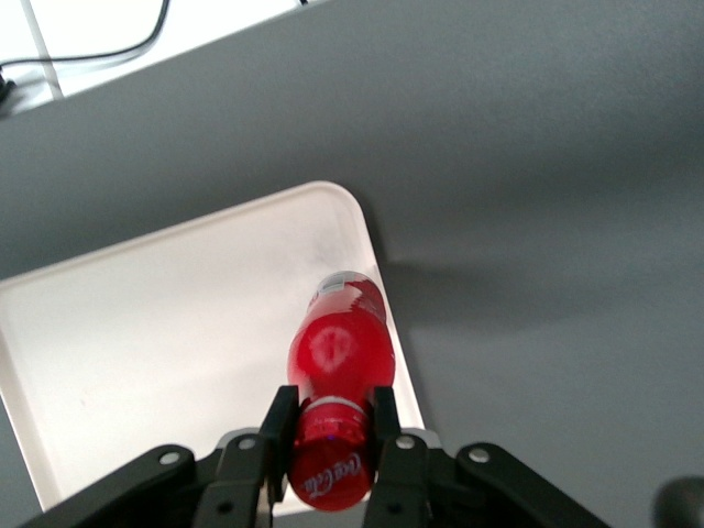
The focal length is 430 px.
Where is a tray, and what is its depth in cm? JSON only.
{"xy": [147, 341], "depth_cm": 37.4}
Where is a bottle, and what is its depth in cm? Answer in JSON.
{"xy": [341, 356], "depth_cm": 16.0}
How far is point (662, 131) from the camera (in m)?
0.30
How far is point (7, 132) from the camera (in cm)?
36.8
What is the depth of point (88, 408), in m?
0.39
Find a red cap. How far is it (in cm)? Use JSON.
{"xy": [331, 473], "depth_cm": 12.0}
